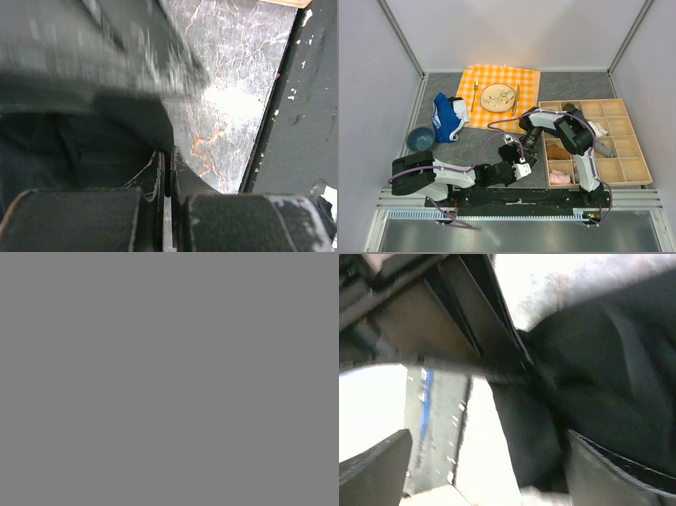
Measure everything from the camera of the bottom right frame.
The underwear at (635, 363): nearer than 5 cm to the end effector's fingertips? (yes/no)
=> No.
